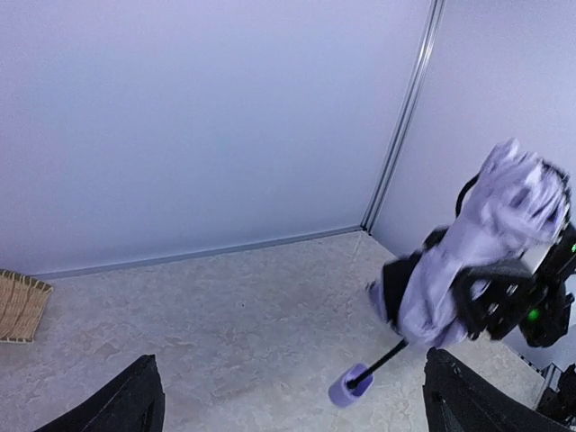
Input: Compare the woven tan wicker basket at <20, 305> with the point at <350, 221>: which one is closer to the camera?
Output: It's the woven tan wicker basket at <20, 305>.
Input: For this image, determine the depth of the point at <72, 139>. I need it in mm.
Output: The depth is 448 millimetres.
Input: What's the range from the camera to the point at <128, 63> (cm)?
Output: I'd estimate 44.5 centimetres.
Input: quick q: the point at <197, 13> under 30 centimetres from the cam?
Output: No.
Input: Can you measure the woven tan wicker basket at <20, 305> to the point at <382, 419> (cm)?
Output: ~62.7 centimetres
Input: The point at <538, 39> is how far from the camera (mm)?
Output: The point at <538, 39> sits about 528 millimetres away.
